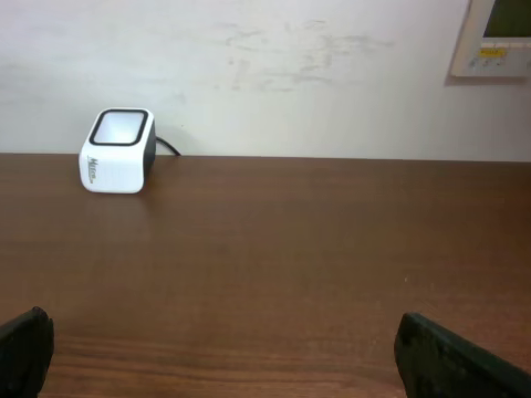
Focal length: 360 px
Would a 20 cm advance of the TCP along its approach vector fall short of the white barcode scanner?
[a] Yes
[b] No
a
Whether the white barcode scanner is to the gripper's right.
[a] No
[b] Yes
a
